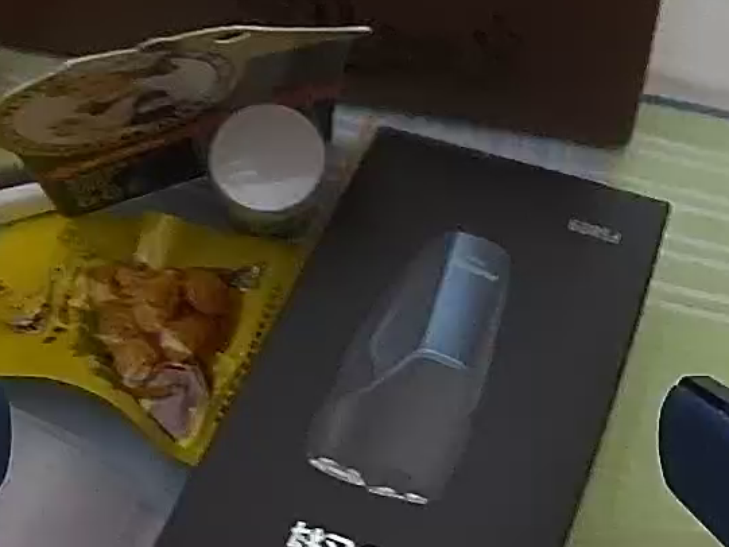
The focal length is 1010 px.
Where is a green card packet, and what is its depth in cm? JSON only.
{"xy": [135, 101], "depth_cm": 24.2}
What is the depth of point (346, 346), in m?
0.222
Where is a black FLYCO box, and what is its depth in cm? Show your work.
Location: (430, 384)
Opposite edges: (268, 338), (591, 455)
Size in pixels = √((591 - 268)² + (455 - 338)²) = 344 px
Physical size ≈ 7.6 cm
Distance from the camera = focal length · physical size / size in pixels = 1010 · 7.6 / 344 = 22.3 cm
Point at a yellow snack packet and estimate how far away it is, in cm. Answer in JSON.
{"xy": [121, 303], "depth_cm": 26.4}
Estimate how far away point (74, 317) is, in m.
0.263
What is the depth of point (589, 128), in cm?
29.8
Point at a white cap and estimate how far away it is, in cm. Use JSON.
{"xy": [263, 155], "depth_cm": 27.2}
